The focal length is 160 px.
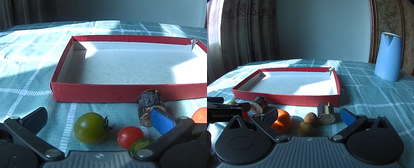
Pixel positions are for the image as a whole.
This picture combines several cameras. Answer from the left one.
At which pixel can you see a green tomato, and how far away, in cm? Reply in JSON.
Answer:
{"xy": [90, 128], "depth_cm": 15.0}

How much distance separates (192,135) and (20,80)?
0.892ft

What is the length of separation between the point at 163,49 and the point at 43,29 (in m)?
0.41

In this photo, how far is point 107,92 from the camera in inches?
7.96

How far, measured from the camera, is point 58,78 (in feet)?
0.77

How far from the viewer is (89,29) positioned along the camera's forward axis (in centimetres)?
50.1

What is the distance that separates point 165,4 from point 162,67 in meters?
0.92

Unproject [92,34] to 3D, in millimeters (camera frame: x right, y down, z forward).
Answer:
(-33, -152, 462)

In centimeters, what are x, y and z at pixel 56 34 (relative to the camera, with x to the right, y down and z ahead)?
(-14.5, -15.3, 45.4)

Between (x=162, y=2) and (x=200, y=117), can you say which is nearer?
(x=200, y=117)

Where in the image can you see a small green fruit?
[140,144]

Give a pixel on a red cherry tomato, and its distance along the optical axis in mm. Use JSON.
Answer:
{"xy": [130, 137], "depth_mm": 150}

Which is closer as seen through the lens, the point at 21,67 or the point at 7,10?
the point at 21,67

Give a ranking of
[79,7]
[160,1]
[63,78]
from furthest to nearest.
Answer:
[79,7] > [160,1] > [63,78]

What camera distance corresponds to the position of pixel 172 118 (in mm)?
104

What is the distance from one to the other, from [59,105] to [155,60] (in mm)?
222

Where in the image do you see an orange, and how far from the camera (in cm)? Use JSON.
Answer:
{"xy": [203, 115], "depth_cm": 15.6}

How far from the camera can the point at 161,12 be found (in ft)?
3.32

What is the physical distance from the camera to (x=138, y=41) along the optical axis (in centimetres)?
35.7

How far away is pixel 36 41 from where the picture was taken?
417 millimetres

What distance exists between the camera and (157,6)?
99.7 centimetres
